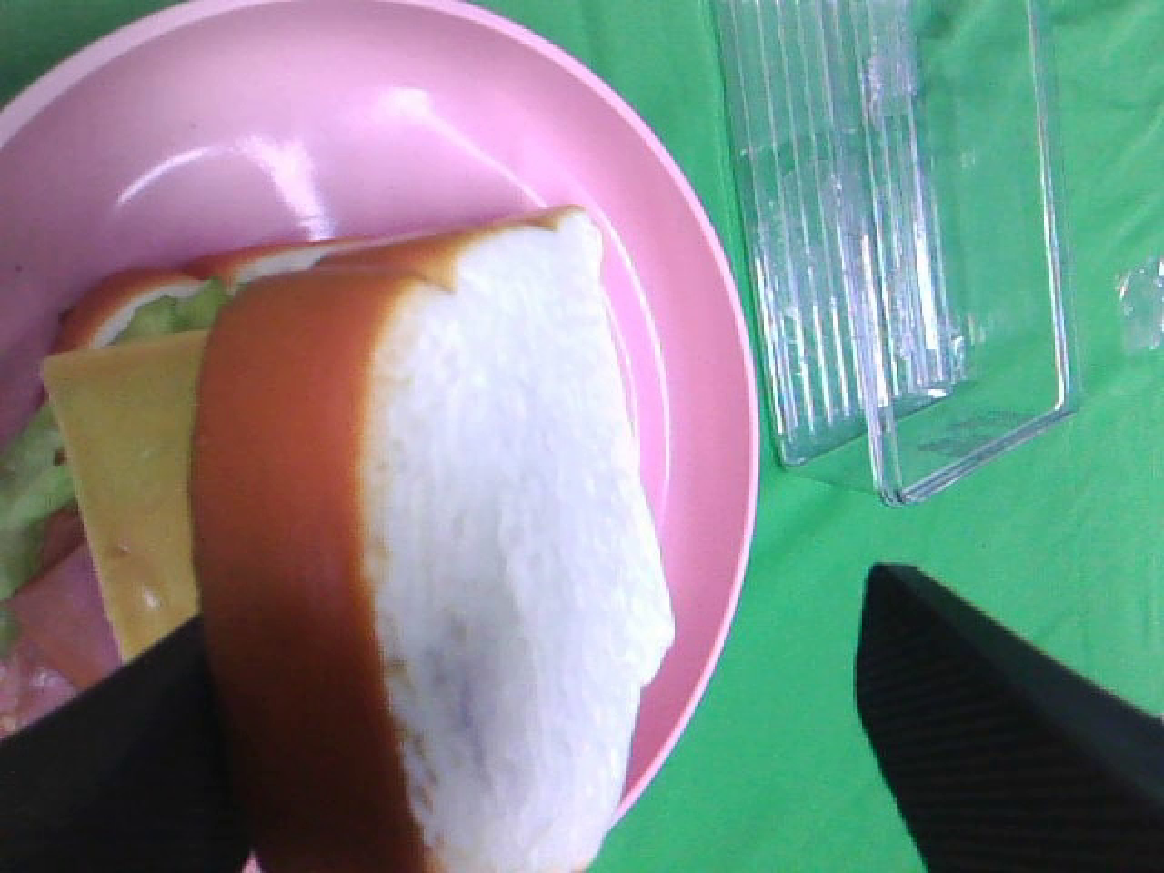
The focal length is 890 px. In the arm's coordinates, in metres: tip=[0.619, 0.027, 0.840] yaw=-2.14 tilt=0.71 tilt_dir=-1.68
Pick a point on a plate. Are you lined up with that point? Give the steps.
Plate: at (215, 126)
Where the gripper would land if lowered straight down: (278, 505)
Offset right in the picture ≈ -0.014 m
Offset up in the picture ≈ 0.083 m
Picture right, in the arm's axes = (cos(yaw), sin(yaw)) = (cos(-2.14), sin(-2.14)) = (-0.539, -0.842)
Picture up, in the arm's axes = (-sin(yaw), cos(yaw)) = (0.842, -0.539)
Move = offset right · picture right + offset up · picture up = -0.014 · (-0.539, -0.842) + 0.083 · (0.842, -0.539) = (0.077, -0.033) m
New position = tip + move = (0.619, 0.027) + (0.077, -0.033) = (0.696, -0.006) m
Length of the move = √(0.077² + (-0.033)²) = 0.084 m
Lined up (within 0.02 m)? 0.084 ≥ 0.02, so no
